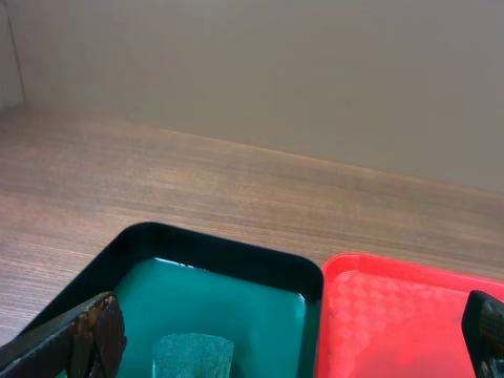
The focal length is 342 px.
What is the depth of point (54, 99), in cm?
62.6
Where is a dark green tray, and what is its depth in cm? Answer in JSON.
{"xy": [222, 257], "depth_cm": 32.5}
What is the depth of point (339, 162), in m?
0.628
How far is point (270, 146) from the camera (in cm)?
63.1
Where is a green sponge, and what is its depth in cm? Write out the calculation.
Position in the image: (194, 358)
Endpoints: (154, 355), (232, 355)
Apparent size = 232 - 154 = 78 px
Physical size ≈ 5.1 cm
Depth = focal length · physical size / apparent size = 342 · 5.1 / 78 = 22.4 cm
